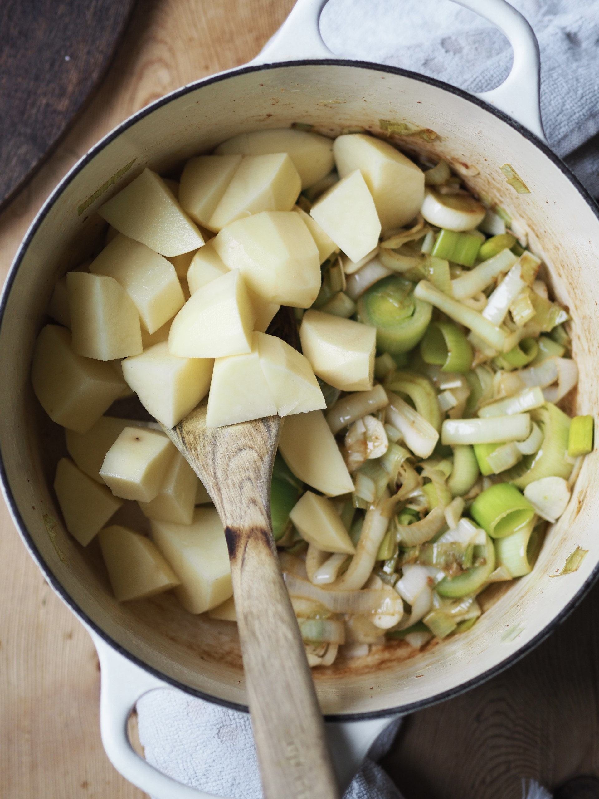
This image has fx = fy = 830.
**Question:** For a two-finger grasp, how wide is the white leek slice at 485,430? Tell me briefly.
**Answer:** It's about 1 cm across.

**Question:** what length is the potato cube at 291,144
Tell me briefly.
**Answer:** I'd guess 4 cm.

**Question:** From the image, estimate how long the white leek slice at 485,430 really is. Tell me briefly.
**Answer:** Probably 4 cm.

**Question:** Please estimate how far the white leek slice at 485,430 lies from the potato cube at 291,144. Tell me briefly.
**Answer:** Estimated: 15 cm.

